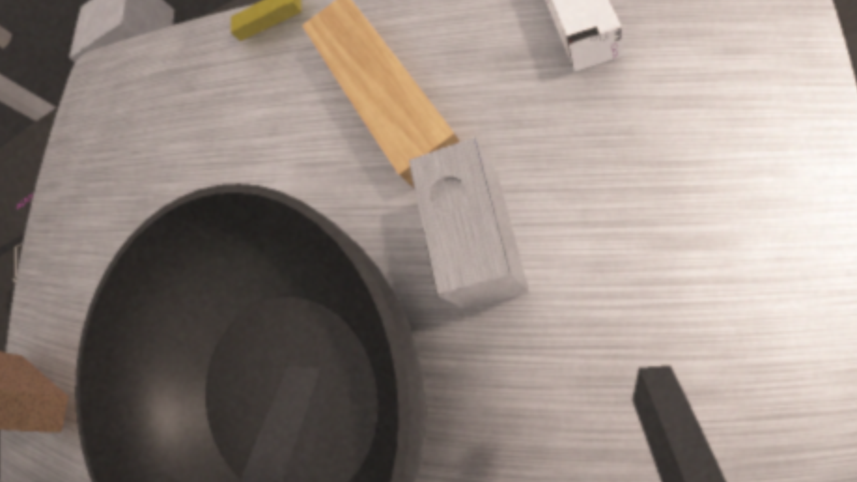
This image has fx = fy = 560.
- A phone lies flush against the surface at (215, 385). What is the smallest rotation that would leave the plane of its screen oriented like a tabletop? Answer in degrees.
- About 1 degree
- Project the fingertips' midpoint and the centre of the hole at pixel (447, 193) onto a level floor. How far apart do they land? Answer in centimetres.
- About 8.3 cm
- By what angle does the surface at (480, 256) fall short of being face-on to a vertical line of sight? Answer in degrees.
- About 0 degrees
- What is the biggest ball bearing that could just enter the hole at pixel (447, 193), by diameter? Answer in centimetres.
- About 1.5 cm
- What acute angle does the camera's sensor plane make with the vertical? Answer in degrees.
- About 66 degrees
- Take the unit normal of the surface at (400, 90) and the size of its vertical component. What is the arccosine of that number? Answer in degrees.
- About 0 degrees
